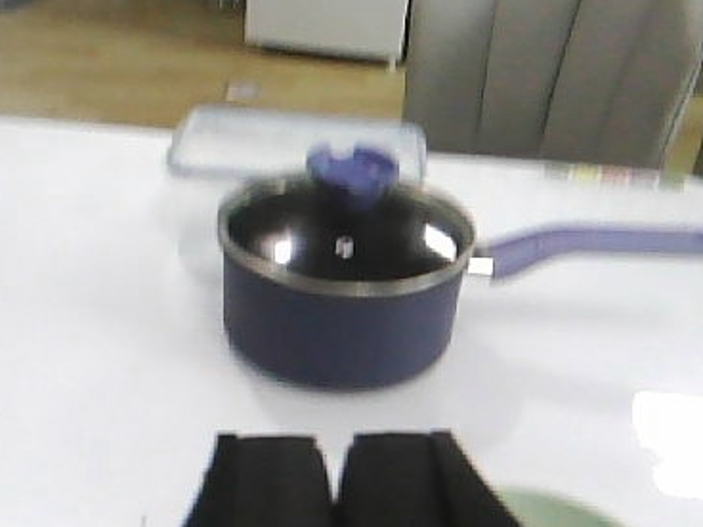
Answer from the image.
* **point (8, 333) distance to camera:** 0.642 m
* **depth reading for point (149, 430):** 0.572 m
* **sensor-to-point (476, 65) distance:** 1.652 m
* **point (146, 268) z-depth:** 0.730 m
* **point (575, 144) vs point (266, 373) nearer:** point (266, 373)
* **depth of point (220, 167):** 0.725 m
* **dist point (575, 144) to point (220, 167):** 1.043 m
